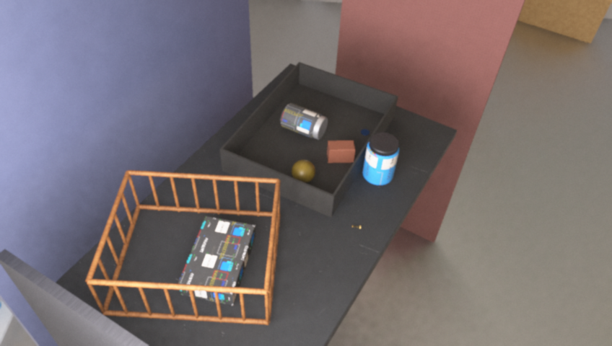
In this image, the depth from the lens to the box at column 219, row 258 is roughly 3.6 feet.
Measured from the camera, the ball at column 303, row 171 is 4.1 feet away.
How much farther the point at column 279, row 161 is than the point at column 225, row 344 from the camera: 1.1 feet.
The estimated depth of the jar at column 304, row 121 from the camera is 4.5 feet.
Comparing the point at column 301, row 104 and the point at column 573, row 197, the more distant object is the point at column 573, row 197.
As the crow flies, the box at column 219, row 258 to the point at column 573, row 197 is 6.8 feet.
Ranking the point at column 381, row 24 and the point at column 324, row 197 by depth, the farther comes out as the point at column 381, row 24.
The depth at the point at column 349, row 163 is 4.4 feet.
